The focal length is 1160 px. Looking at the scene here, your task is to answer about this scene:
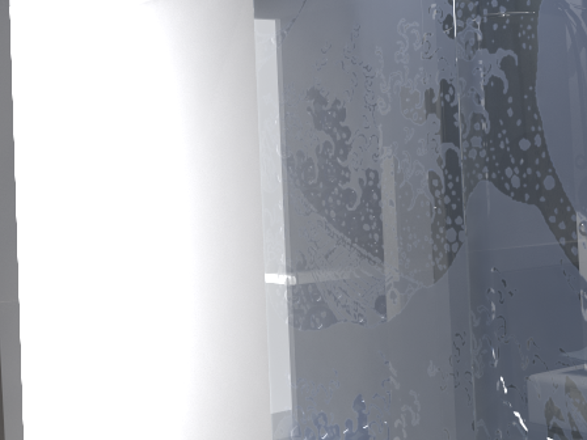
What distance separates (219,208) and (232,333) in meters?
0.47

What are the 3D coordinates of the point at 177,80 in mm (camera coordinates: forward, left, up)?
(4646, 468, 562)

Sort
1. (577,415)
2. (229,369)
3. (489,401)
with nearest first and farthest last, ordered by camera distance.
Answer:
(577,415)
(489,401)
(229,369)

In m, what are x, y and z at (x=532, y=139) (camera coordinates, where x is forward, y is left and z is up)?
(3.15, -0.64, 0.22)

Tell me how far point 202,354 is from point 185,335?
0.13m

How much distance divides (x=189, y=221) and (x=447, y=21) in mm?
1622

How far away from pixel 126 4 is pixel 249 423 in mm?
1812

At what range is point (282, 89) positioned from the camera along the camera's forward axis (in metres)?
4.06

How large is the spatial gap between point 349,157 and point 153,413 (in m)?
1.70

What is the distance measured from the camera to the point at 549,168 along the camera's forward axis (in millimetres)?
3113

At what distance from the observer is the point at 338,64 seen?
3.81 meters

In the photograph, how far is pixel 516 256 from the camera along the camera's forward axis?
10.6 ft

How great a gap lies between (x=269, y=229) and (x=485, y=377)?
1.11 metres

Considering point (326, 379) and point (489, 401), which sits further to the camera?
point (326, 379)

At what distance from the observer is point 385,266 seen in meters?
3.69

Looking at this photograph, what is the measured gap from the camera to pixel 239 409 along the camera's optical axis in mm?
4436

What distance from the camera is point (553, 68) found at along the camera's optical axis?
10.1 feet

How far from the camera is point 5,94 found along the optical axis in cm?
362

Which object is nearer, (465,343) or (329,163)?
(465,343)

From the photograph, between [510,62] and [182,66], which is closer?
[510,62]

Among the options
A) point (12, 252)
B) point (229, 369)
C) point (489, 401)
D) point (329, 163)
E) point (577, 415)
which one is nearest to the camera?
point (577, 415)

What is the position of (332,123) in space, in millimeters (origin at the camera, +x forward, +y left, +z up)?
(3856, -128, 320)

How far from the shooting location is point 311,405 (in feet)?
13.3
